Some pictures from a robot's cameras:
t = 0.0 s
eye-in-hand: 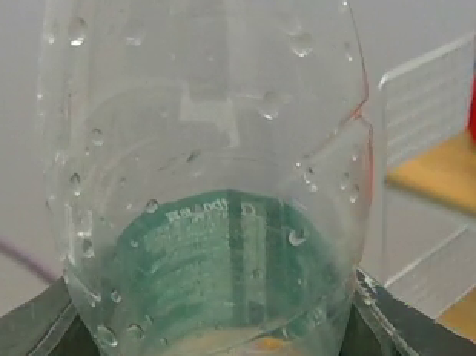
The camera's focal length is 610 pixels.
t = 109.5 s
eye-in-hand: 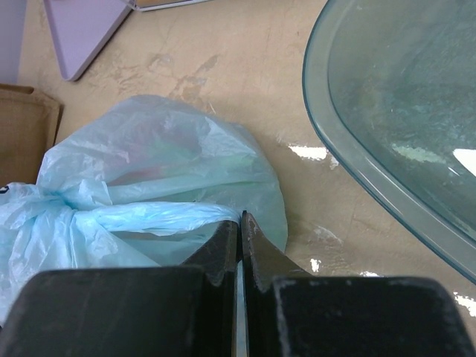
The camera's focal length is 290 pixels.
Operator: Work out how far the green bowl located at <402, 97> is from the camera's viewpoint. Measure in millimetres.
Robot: 227
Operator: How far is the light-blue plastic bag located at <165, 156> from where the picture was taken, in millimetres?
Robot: 216
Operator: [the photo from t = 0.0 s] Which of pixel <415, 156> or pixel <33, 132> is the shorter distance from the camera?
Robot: pixel <415, 156>
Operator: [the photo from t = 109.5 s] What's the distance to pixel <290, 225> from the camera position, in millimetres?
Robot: 271
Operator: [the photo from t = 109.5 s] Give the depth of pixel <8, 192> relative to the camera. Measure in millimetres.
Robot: 188
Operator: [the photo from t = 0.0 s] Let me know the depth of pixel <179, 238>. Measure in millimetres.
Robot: 99
